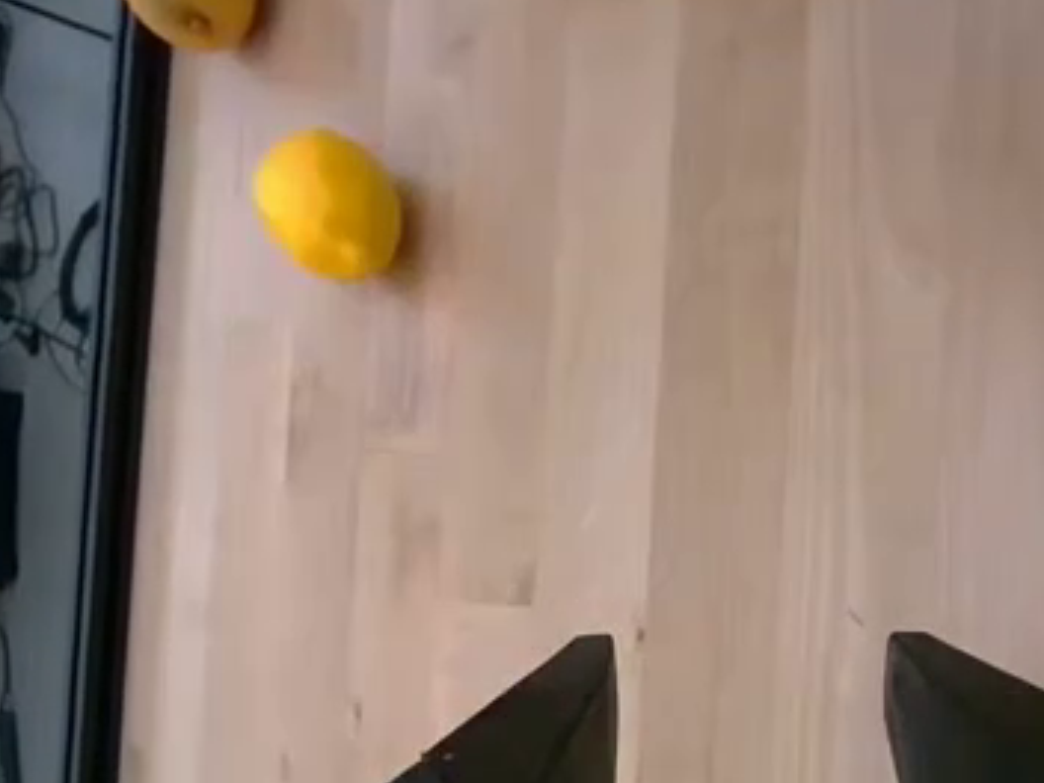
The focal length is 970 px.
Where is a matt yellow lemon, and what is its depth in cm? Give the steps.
Pixel: (324, 185)
Edges: (272, 148), (388, 263)
Span in the image = sqrt((388 - 272)**2 + (263 - 148)**2) = 163 px
True span ~ 5.9 cm
Distance = focal length * true span / span in the image = 970 * 5.9 / 163 = 35.1 cm
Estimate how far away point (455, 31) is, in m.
0.378
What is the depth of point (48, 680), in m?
2.181
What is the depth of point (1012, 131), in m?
0.263
